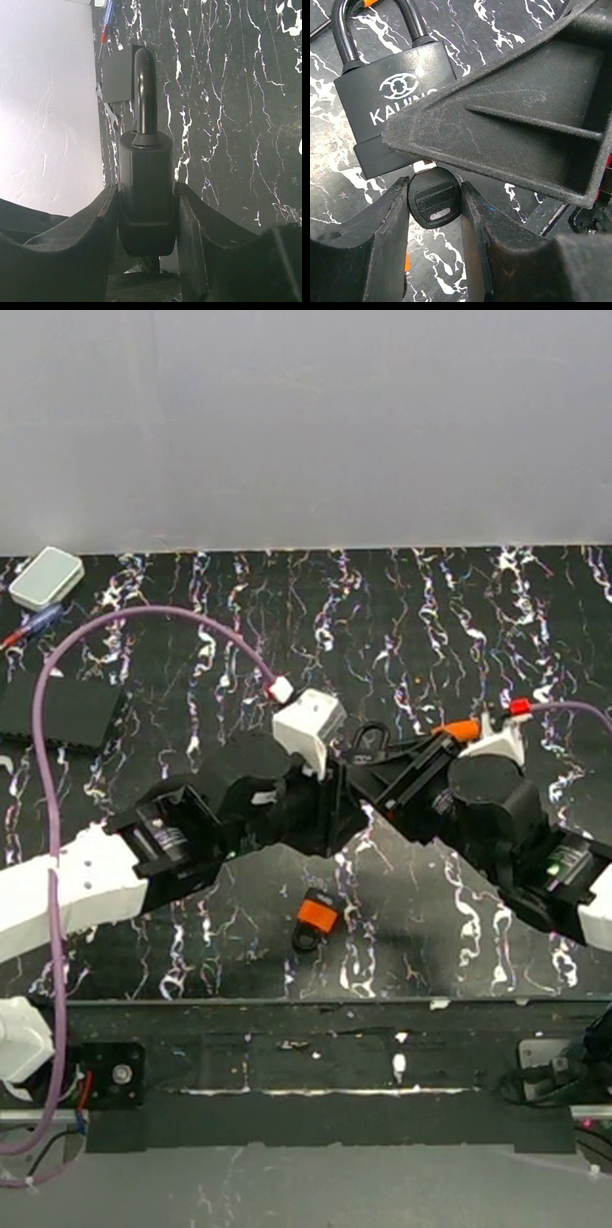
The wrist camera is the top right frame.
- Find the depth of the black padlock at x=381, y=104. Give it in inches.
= 4.6
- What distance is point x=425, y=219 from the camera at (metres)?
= 0.124
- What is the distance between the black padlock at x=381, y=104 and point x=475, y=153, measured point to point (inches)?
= 1.8
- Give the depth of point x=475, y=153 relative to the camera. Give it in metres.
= 0.107
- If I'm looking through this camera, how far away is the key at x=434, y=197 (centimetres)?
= 12.3
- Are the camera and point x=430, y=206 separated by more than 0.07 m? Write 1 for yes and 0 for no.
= 1
